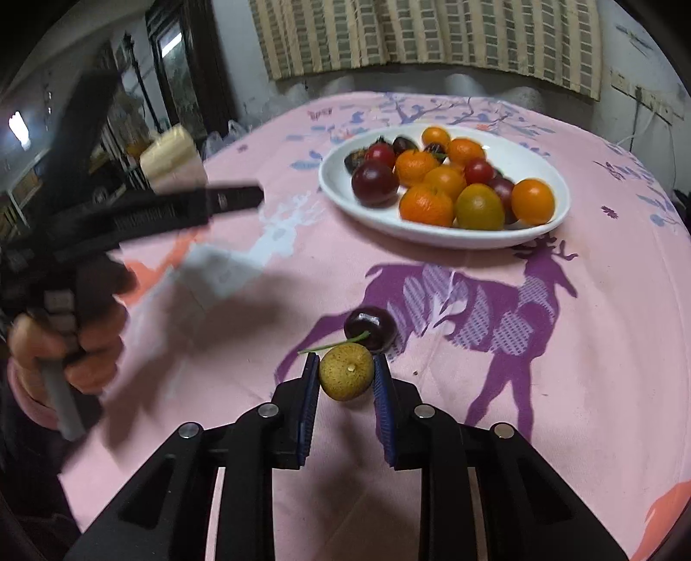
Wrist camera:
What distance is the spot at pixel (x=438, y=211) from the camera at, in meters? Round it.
0.17 meters
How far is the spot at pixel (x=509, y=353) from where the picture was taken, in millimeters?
134 millimeters
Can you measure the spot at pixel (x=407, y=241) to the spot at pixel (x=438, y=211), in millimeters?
39 millimeters
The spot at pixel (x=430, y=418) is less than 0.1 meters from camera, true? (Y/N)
Y
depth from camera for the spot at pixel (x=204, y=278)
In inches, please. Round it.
9 inches
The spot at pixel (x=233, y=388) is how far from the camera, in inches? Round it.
6 inches
